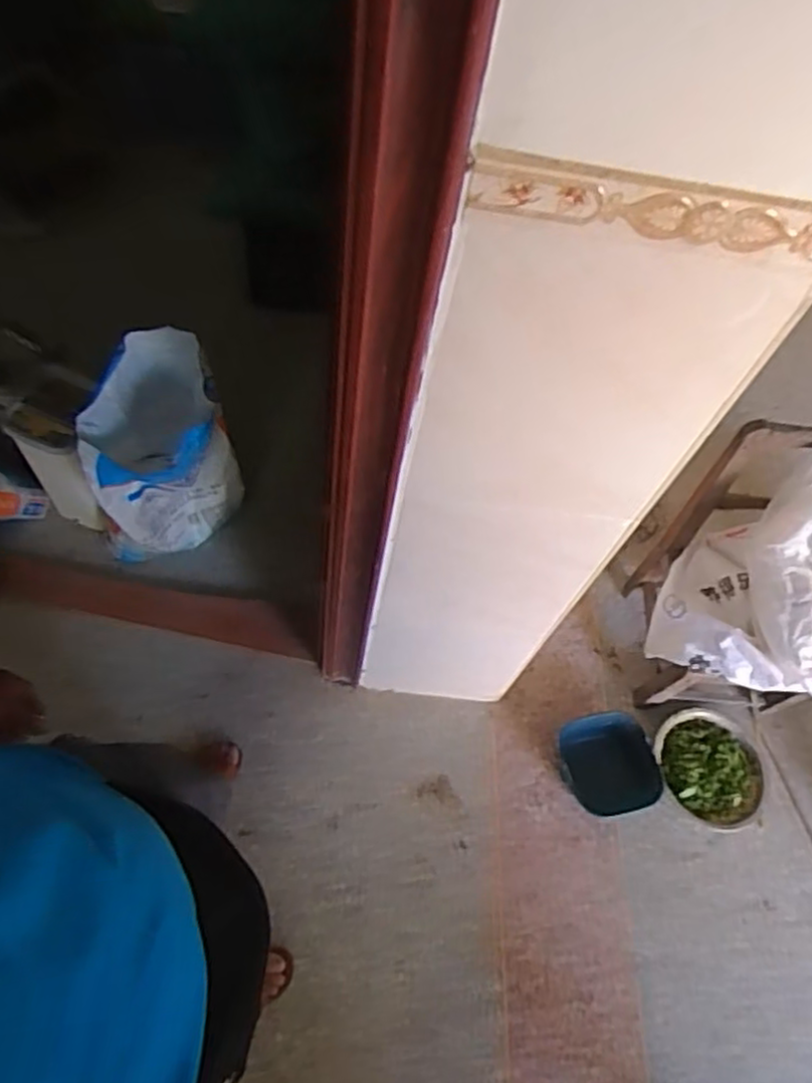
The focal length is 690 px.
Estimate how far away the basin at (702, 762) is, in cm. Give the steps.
Edges: (712, 710), (712, 828)
Real size ≈ 26.5 cm
Size in pixels = 828 - 710 = 118 px
Distance from the camera = focal length · real size / size in pixels = 690 · 26.5 / 118 = 155.0 cm
